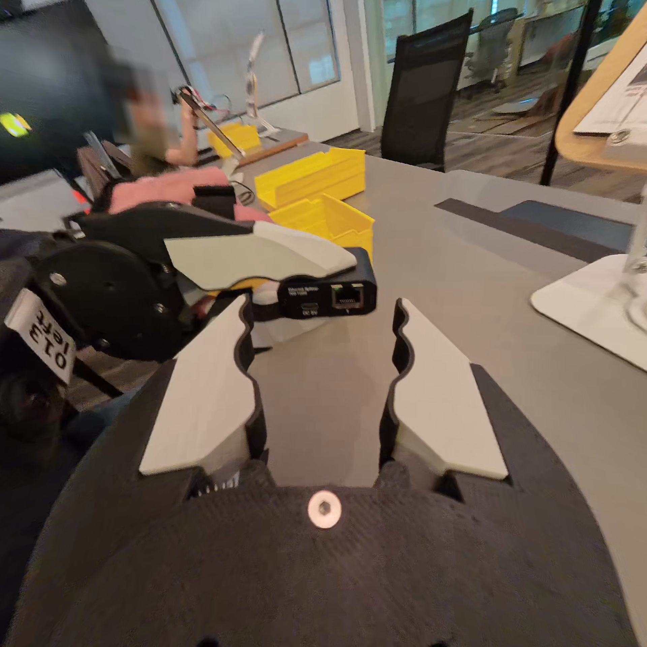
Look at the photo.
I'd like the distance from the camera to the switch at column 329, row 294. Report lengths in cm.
About 14.2 cm.
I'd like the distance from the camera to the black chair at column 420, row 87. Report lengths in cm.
About 111.7 cm.
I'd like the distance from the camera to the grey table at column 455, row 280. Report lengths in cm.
About 41.8 cm.
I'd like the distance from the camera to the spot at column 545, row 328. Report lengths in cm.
About 31.8 cm.
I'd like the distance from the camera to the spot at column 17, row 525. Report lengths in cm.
About 20.7 cm.
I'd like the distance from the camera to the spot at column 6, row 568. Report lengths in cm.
About 18.9 cm.
